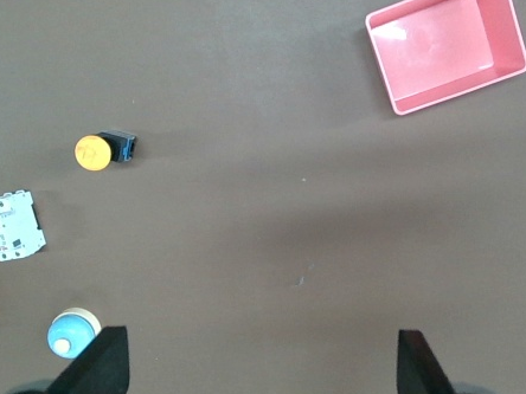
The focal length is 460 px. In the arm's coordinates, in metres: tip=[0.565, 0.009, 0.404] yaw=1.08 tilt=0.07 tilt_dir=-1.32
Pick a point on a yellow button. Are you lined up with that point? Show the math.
Yellow button: pixel (94, 152)
Going straight down, the gripper lands at: (304, 167)
Error right in the image: about -0.224 m
Error up in the image: about 0.031 m
Image right, in the arm's axes = (cos(yaw), sin(yaw)) = (cos(1.08), sin(1.08)) = (0.471, 0.882)
Image up, in the arm's axes = (-sin(yaw), cos(yaw)) = (-0.882, 0.471)
Move = error right * image right + error up * image up = -0.224 * (0.471, 0.882) + 0.031 * (-0.882, 0.471) = (-0.133, -0.183) m
Goal = tip + move = (0.565, 0.009) + (-0.133, -0.183) = (0.432, -0.174) m
Length of the move = sqrt((-0.133)^2 + (-0.183)^2) = 0.226 m
Lined up (within 0.02 m)? 0.226 >= 0.02, so no
